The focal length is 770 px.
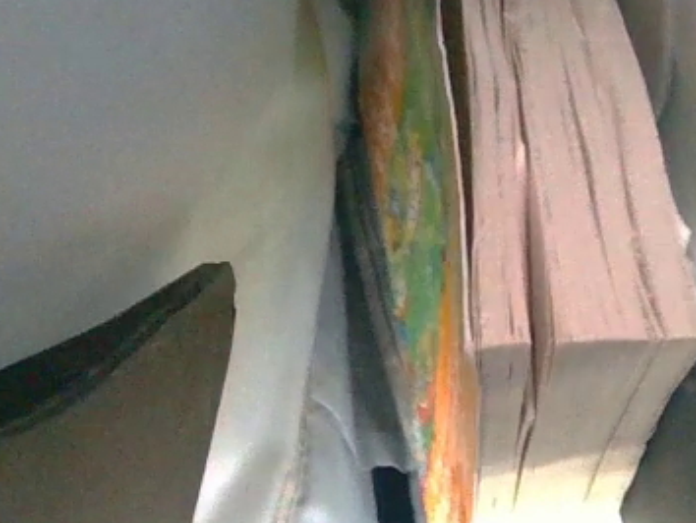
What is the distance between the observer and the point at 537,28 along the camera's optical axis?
0.102 meters

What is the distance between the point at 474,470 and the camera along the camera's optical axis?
0.101 m

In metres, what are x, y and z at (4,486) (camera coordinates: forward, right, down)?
(0.074, -0.031, 0.020)

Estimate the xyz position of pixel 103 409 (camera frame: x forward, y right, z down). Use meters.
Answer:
(0.095, -0.029, 0.017)

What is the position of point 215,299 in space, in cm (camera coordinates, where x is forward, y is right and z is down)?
(14.2, -2.3, 0.7)

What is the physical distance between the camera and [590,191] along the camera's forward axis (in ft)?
0.299

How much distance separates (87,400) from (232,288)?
6.9 cm

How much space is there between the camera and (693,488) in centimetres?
9.3

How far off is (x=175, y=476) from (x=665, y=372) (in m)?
0.075

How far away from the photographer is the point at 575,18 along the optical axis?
10.3 cm

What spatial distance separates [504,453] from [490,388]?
1.4 centimetres

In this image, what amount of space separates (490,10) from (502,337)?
0.047 meters

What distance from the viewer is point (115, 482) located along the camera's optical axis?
0.327 ft

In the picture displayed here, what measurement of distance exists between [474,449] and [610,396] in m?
0.018

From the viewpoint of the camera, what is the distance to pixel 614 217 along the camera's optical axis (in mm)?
89

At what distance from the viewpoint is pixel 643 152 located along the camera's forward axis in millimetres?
94

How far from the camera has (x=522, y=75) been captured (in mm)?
98

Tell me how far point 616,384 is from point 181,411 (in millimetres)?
68
